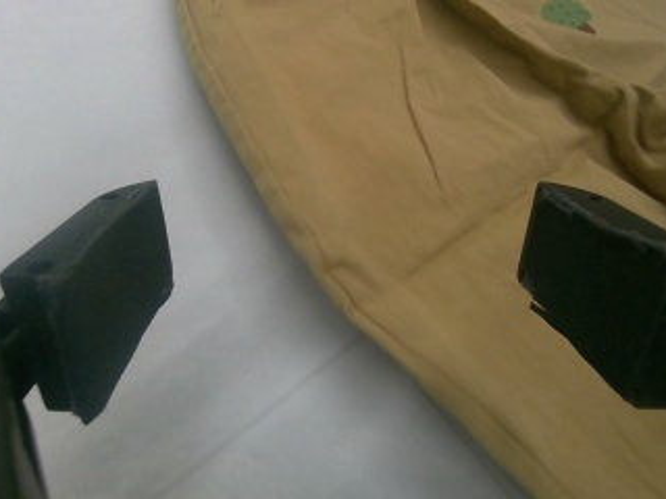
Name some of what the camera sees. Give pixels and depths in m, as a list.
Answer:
- trousers (454,156): 0.183 m

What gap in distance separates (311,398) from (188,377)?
1.51 inches

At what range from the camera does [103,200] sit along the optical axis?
0.085 meters

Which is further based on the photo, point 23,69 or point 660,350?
point 23,69

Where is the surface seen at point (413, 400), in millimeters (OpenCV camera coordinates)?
(26, 49, 147)

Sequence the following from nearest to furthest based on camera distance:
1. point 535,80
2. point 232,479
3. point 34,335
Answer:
point 34,335
point 232,479
point 535,80

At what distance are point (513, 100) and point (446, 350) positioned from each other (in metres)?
0.122

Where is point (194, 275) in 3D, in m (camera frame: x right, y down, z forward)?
(-0.046, 0.009, 0.150)

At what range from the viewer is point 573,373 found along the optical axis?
6.34 inches

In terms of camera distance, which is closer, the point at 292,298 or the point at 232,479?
the point at 232,479

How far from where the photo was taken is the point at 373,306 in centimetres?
15.4

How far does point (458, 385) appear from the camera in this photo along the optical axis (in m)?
0.151

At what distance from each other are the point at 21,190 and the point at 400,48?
17.0 cm

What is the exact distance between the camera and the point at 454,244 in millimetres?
174

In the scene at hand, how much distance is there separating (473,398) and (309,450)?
0.186ft

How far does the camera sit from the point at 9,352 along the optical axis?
0.063 meters

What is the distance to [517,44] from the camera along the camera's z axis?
21.2cm

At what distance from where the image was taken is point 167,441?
0.127 meters
